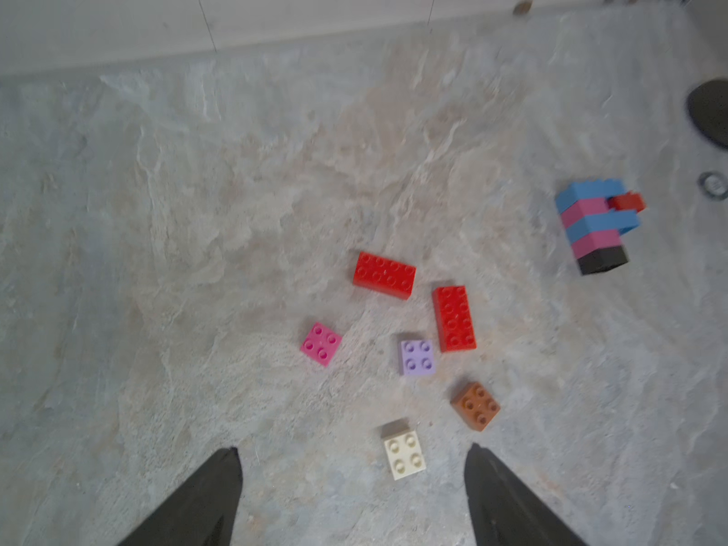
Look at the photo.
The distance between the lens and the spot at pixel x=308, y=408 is 11.3 inches.
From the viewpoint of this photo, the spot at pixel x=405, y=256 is 13.7 inches away.
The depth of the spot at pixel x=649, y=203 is 15.9 inches.
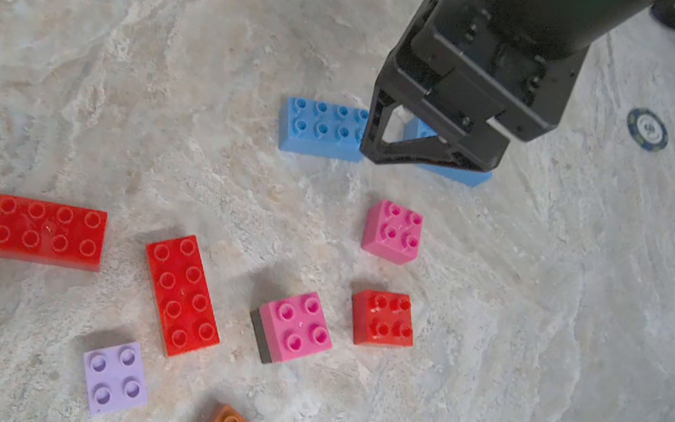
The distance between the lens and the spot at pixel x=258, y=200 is 12.5 inches.
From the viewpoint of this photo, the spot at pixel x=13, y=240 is 8.9 inches away.
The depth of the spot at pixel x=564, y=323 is 15.8 inches.
